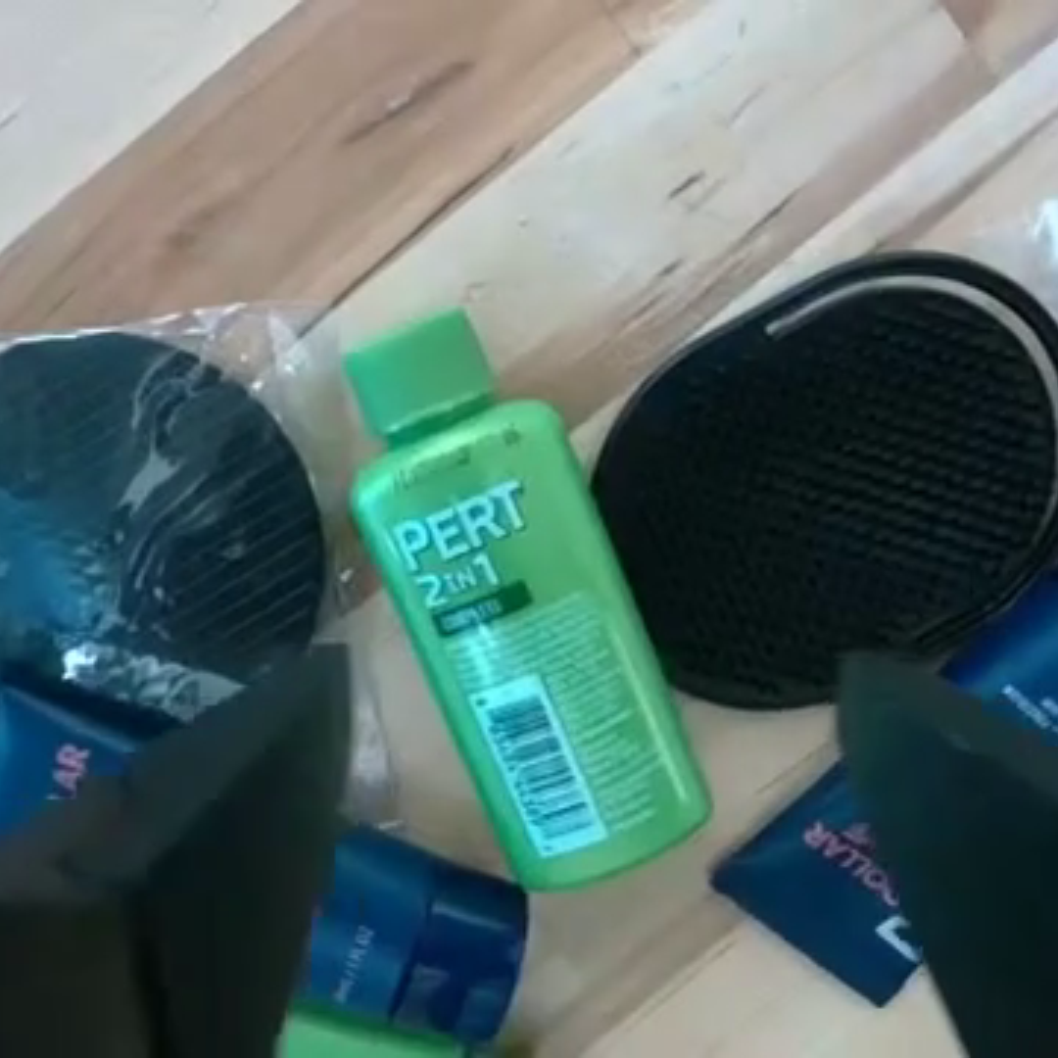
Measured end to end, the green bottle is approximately 9.6 centimetres.
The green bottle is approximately 3.6 centimetres in width.
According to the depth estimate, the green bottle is 15.4 centimetres from the camera.
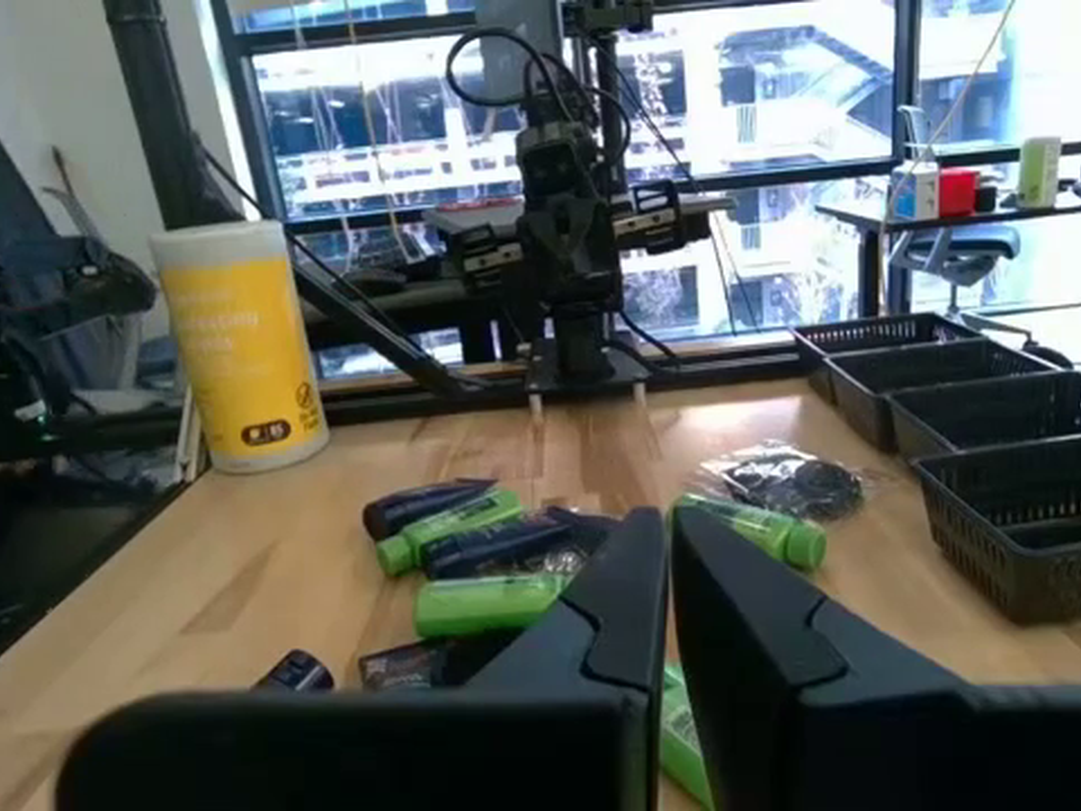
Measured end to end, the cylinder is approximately 21.2 centimetres.
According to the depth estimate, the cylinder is 61.2 centimetres from the camera.
